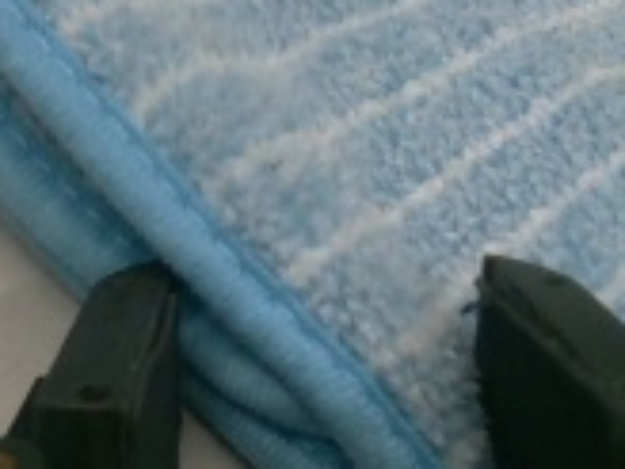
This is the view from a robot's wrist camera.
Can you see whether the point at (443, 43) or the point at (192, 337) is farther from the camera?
the point at (443, 43)
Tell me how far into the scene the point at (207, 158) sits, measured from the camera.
~9.4 cm
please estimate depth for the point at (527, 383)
~8.4 cm
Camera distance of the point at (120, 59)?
~9.7 cm
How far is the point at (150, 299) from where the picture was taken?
~8.5 cm
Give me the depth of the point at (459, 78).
~13.3 cm
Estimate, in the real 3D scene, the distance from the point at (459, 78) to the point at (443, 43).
~0.8 cm
